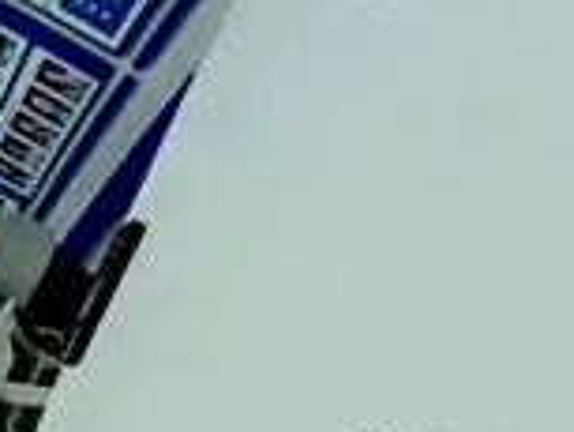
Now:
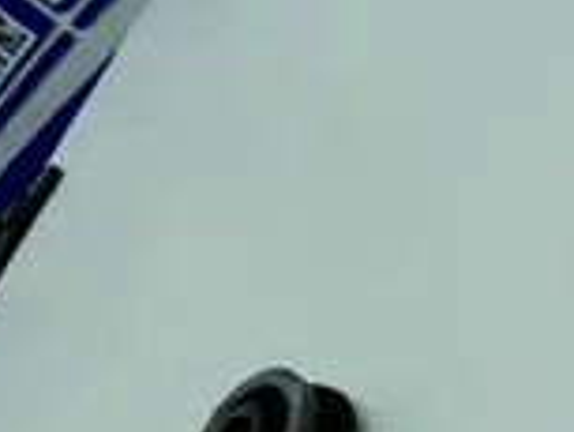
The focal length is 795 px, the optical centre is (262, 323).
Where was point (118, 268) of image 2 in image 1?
[214, 324]
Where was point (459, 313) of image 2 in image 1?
[552, 366]
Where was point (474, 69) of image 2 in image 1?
[542, 112]
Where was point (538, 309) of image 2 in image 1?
out of view
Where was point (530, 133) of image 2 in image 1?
out of view
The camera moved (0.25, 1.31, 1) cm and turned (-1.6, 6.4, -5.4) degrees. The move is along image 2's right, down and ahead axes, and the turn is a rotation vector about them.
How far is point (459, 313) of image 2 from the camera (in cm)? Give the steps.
Same point in image 1: (552, 366)
Lens distortion: too large to triangulate
Depth by eye ≈ 17.7 cm
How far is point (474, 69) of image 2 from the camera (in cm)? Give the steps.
Same point in image 1: (542, 112)
Lens distortion: too large to triangulate
Depth by eye ≈ 23.6 cm
